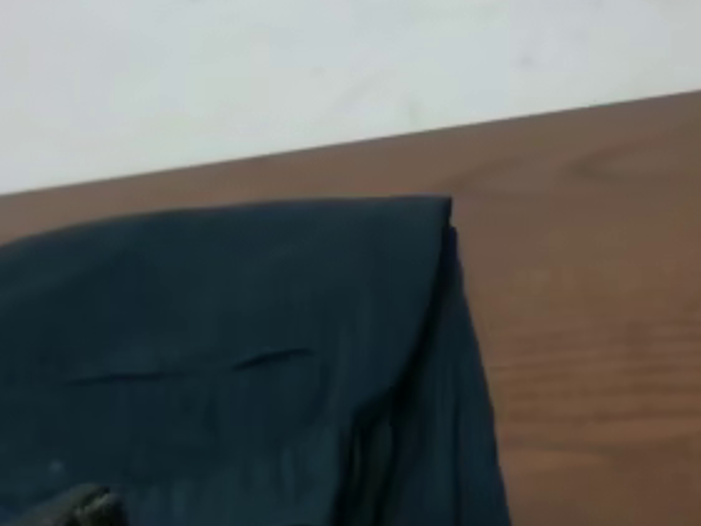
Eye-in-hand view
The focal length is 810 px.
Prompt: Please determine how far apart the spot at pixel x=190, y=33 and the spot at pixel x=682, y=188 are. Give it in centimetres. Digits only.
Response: 35.1

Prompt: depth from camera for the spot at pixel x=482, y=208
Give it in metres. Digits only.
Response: 0.491

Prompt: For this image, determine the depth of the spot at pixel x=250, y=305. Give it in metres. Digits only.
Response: 0.361

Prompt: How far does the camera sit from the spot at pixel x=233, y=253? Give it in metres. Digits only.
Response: 0.397

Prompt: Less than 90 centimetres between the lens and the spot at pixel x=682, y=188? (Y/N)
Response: Y

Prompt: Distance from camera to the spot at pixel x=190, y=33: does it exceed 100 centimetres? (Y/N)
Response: N

